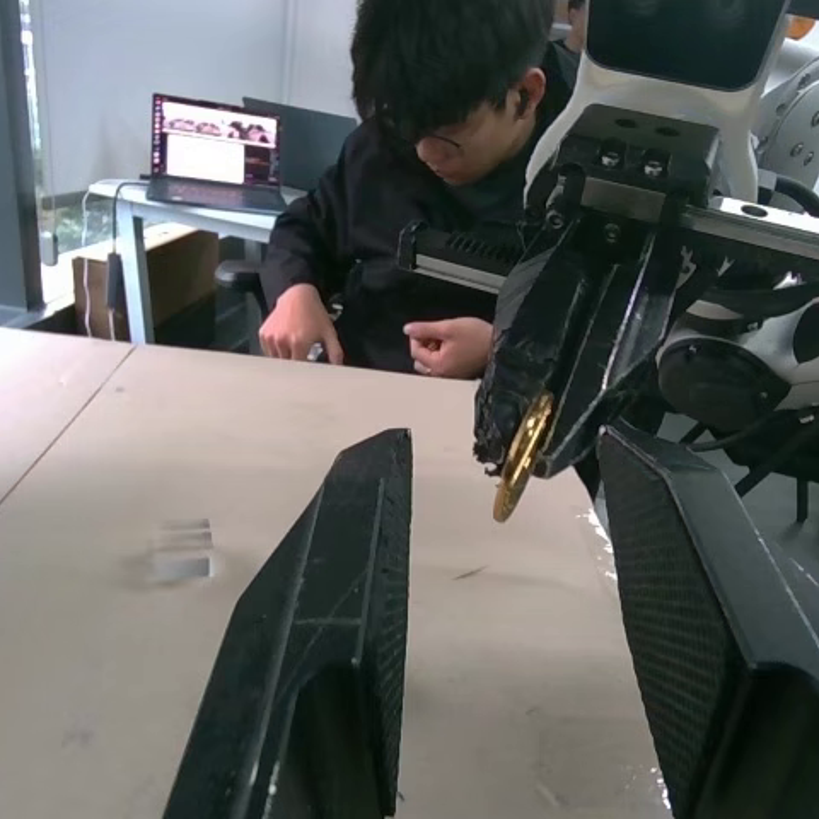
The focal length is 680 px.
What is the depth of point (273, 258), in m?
0.989
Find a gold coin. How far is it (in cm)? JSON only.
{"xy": [533, 430], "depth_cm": 11.5}
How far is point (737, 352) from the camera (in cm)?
30.1
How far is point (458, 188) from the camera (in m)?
0.885
